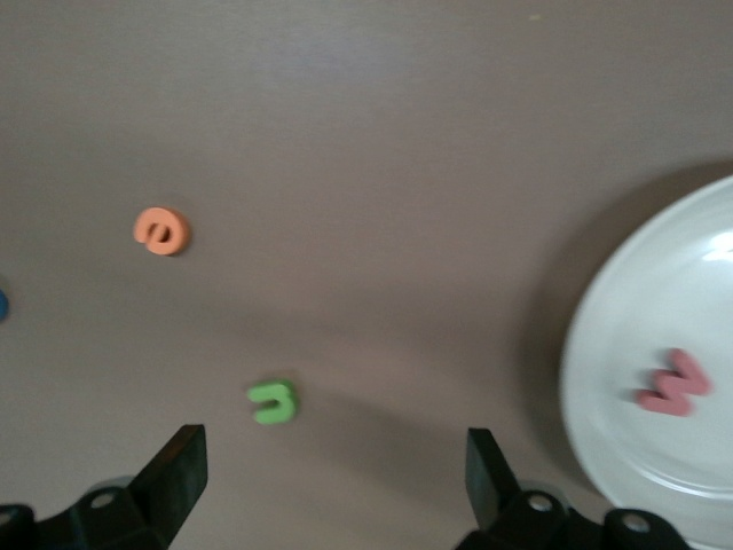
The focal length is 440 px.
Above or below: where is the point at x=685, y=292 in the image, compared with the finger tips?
above

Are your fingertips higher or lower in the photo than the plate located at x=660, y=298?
lower

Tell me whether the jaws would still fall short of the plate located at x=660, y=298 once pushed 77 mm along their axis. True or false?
false

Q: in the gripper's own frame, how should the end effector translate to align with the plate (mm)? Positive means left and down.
[-157, -42]

